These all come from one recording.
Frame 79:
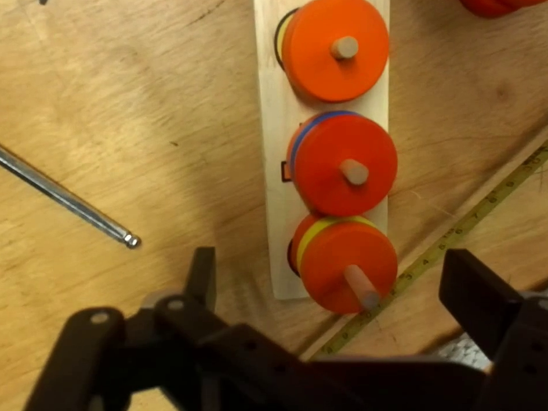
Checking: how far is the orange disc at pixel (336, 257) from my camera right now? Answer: Around 0.16 m
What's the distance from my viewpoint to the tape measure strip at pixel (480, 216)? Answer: Around 0.20 m
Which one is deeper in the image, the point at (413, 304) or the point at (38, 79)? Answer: The point at (413, 304)
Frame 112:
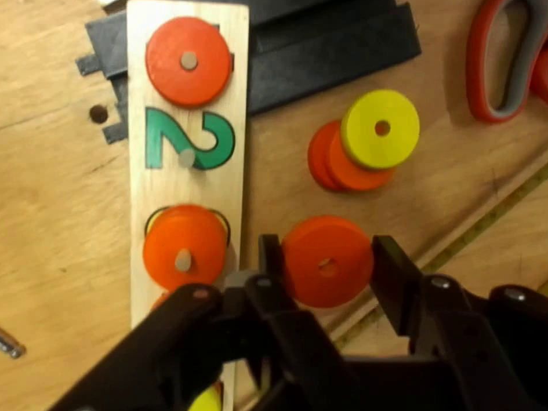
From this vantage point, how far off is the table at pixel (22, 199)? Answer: Around 0.21 m
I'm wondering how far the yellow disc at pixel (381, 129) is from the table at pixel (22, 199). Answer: Around 0.18 m
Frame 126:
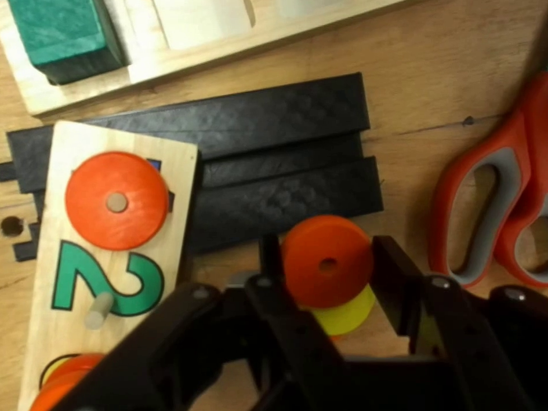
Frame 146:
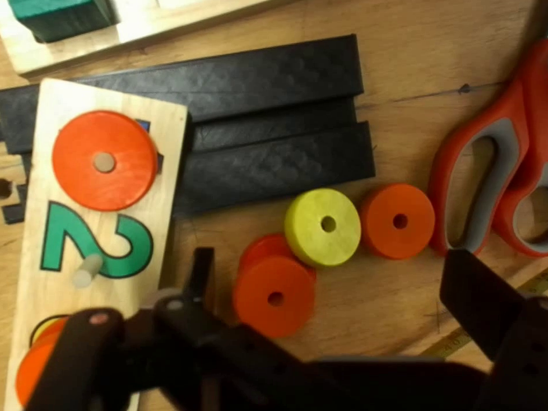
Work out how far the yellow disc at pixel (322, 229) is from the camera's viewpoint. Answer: Around 0.19 m
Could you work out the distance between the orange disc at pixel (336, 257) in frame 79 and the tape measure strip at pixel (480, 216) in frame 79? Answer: Around 0.08 m
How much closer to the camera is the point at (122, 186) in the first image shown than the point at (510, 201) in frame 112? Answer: 0.05 m
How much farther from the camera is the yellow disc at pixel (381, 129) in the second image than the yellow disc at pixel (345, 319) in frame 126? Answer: 0.03 m
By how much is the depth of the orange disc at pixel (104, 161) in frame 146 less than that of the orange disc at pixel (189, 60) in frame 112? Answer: 0.03 m
